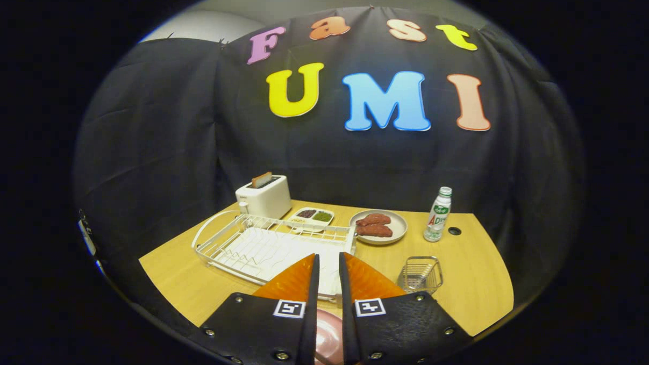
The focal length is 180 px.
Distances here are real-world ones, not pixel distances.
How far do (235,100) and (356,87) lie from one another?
0.678 metres

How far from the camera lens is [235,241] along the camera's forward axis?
19.77 inches

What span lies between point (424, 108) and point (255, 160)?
0.848 metres

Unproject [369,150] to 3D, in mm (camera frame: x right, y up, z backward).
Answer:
(182, 148, -687)

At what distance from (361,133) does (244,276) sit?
690 millimetres

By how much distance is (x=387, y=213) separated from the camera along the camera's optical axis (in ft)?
2.043

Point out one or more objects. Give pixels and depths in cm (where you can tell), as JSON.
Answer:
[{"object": "wooden table", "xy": [476, 286]}, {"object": "white wire dish rack", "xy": [261, 248]}, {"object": "plastic bottle", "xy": [437, 215], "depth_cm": 42.4}, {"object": "pink plate", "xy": [328, 337]}, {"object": "small two-part sauce dish", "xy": [312, 216], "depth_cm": 65.9}, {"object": "small wire basket", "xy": [420, 275]}]

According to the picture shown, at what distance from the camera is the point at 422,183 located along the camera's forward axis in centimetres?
64.4

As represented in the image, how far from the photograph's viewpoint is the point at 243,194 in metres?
0.557

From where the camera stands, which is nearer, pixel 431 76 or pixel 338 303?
pixel 338 303

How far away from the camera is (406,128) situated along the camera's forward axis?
0.604m

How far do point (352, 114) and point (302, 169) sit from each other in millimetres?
361

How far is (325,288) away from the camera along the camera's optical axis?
32.5 centimetres

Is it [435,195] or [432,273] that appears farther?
[435,195]

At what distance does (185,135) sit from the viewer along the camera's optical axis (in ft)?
2.343

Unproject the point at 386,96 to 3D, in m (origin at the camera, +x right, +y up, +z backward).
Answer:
(0.243, 0.393, -0.590)

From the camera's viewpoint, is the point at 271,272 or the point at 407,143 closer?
the point at 271,272

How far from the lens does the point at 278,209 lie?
2.146 feet
